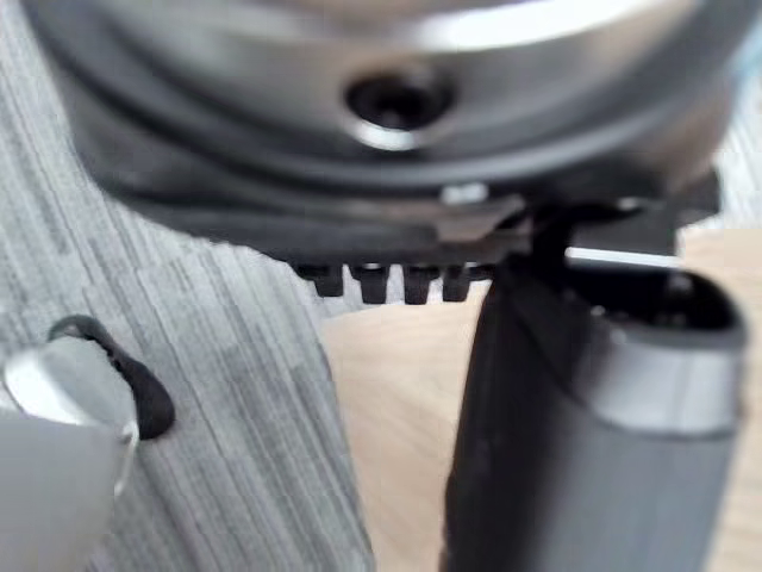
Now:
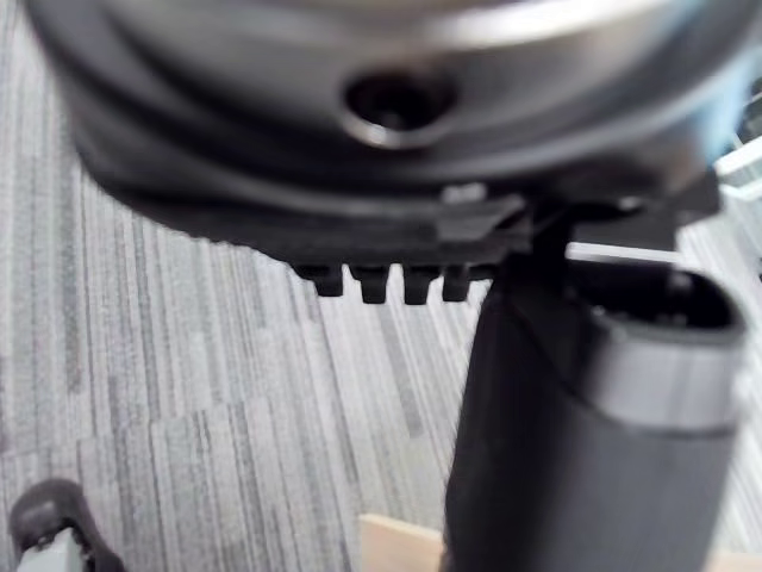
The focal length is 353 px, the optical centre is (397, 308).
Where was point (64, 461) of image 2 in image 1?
[77, 304]
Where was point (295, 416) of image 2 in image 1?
[257, 257]
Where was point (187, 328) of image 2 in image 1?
hidden
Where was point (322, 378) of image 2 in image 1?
hidden
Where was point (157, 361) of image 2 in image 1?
[123, 222]
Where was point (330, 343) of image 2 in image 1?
hidden
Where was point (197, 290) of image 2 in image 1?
hidden
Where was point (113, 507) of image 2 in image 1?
[126, 332]
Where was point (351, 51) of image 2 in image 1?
moved
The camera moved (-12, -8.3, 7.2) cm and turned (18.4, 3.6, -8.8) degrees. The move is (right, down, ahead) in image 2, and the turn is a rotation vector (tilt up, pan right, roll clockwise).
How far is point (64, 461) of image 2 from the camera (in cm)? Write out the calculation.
In image 1: (77, 304)
Lens distortion: small
Without the rotation = (77, 304) rotated by (-18.4, -3.6, 8.8) degrees = (20, 367)
Shift in y = 367 − 461 = -94 px
Pixels from centre = 367 − 308 = 59 px
Depth = (focal length × move down − pixels from centre × move ahead) / shift = (353 × (-8.3) − 59 × 7.2) / (-94) = (-2929.9 − 424.8) / (-94) = -3354.7 / (-94) = 35.7 cm
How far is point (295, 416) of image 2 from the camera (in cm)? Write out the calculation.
In image 1: (257, 257)
Lens distortion: small
Without the rotation = (257, 257) rotated by (-18.4, -3.6, 8.8) degrees = (232, 348)
Shift in y = 348 − 416 = -68 px
Pixels from centre = 348 − 308 = 40 px
Depth = (focal length × move down − pixels from centre × move ahead) / shift = (353 × (-8.3) − 40 × 7.2) / (-68) = (-2929.9 − 288) / (-68) = -3217.9 / (-68) = 47.3 cm
